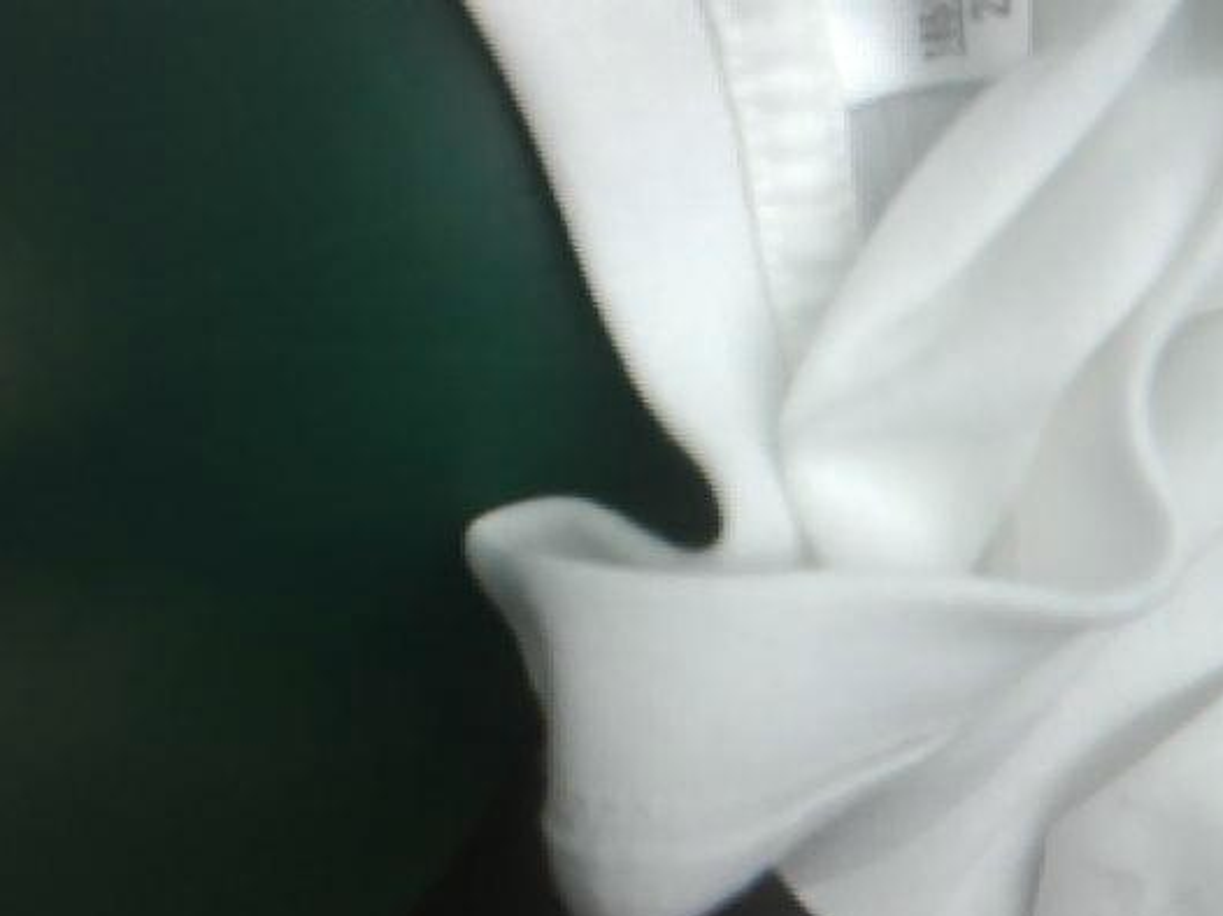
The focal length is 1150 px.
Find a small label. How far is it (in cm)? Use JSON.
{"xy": [893, 45], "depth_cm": 9.7}
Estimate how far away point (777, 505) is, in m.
0.104
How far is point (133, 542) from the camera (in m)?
0.101
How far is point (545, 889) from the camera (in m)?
0.084
